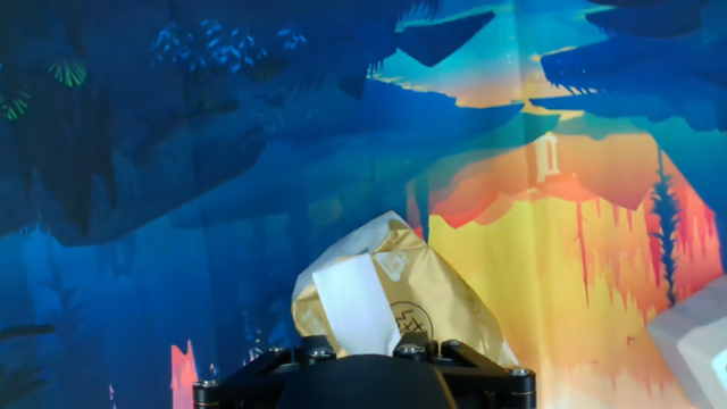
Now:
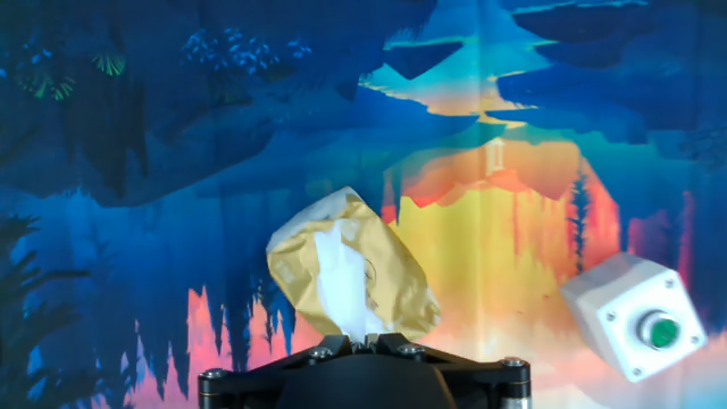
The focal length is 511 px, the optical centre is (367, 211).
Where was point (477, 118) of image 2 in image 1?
[521, 108]
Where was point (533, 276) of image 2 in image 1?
[610, 311]
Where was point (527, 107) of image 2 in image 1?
[584, 91]
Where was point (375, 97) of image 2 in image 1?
[388, 91]
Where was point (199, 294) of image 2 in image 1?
[184, 351]
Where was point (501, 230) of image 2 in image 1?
[563, 251]
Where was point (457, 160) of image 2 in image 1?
[498, 164]
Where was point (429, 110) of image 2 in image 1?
[458, 103]
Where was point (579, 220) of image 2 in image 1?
[666, 235]
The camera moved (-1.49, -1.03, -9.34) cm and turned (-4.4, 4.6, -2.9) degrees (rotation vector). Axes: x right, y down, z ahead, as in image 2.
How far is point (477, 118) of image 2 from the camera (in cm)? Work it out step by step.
In image 1: (521, 108)
Lens distortion: small
Corrected for the turn = (521, 108) rotated by (4.4, -4.6, 2.9) degrees = (485, 76)
Parallax in y = 76 - 118 = -42 px
Pixels from centre = 76 - 211 = -135 px
Depth = (focal length * move down - pixels from centre * move ahead) / parallax = (511 * (-1.03) - (-135) * (-9.34)) / (-42) = (-526.33 - 1260.9) / (-42) = -1787.23 / (-42) = 42.6 cm
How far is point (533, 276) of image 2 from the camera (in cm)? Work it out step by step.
In image 1: (610, 311)
Lens distortion: small
Corrected for the turn = (610, 311) rotated by (4.4, -4.6, 2.9) degrees = (555, 279)
Parallax in x = 555 - 533 = 22 px
Pixels from centre = 555 - 367 = 188 px
Depth = (focal length * move right - pixels from centre * move ahead) / parallax = (511 * (-1.49) - 188 * (-9.34)) / 22 = (-761.39 - (-1755.92)) / 22 = 994.53 / 22 = 45.2 cm
